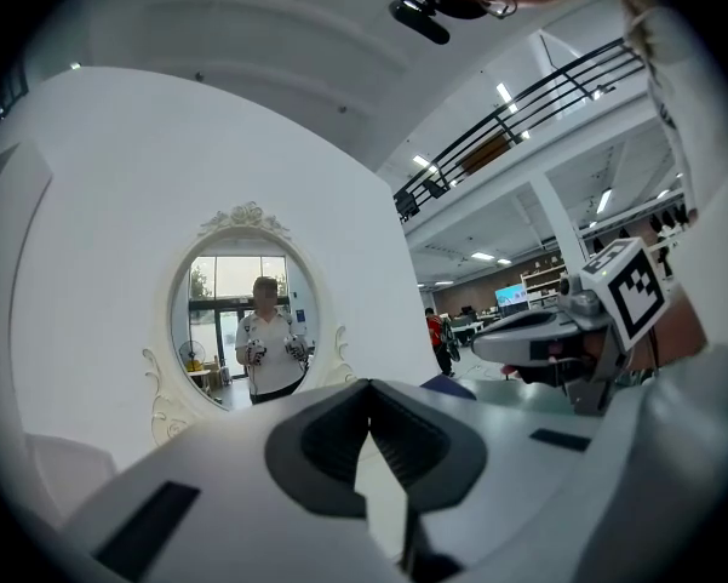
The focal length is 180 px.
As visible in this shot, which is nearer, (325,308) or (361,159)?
(325,308)

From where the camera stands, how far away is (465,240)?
3460mm

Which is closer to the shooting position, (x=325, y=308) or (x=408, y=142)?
(x=325, y=308)

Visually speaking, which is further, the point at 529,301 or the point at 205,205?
the point at 529,301

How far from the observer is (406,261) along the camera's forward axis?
0.972m

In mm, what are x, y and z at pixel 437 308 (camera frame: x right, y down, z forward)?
(2447, 569, 5806)

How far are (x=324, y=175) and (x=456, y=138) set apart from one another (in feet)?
14.498

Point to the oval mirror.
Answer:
[246,306]

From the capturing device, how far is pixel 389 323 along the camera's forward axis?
769 mm

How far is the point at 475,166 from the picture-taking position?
2.136m

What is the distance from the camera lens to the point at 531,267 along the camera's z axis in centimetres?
420.9

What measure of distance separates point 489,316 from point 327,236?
19.022ft

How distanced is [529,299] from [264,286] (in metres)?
6.364

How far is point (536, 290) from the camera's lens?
423.9 centimetres

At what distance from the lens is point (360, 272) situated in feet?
2.436

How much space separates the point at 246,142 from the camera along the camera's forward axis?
57.6cm

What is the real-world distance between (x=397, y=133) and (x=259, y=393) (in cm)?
469.2

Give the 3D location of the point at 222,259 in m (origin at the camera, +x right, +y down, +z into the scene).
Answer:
(-0.436, -0.095, 0.478)
